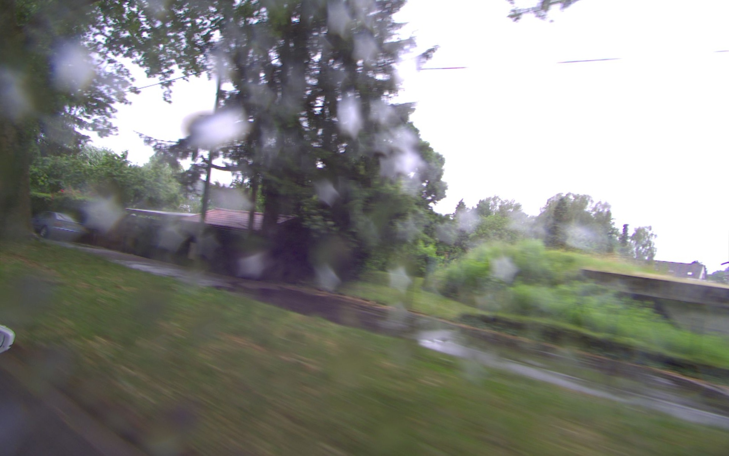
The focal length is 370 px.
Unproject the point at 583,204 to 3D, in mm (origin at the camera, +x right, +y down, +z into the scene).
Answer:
(35053, -5204, 60592)

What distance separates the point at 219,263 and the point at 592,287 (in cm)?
1384

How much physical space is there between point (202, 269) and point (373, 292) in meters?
7.34

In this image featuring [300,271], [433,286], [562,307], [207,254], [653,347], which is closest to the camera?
[653,347]

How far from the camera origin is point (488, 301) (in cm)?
1355

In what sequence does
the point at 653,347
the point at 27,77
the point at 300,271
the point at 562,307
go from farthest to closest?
the point at 300,271
the point at 562,307
the point at 653,347
the point at 27,77

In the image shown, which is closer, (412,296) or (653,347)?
(653,347)

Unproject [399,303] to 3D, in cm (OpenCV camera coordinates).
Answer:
(105, 197, 1184)

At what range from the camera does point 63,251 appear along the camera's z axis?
10.2m

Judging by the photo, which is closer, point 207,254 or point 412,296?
point 412,296

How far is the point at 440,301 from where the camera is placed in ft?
47.5

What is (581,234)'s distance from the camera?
6141 cm

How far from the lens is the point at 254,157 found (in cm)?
1083

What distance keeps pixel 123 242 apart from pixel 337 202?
13.3m

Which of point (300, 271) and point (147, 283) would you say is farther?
point (300, 271)

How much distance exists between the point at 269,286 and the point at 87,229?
15436 mm

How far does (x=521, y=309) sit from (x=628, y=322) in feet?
9.37

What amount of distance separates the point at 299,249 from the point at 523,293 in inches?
305

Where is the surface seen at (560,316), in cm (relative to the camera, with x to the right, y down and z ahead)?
(486, 189, 937)

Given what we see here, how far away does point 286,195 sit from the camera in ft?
41.2

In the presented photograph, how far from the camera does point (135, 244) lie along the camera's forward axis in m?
18.5

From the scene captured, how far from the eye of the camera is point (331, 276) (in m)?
16.2

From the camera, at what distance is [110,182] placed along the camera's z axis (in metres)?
25.3
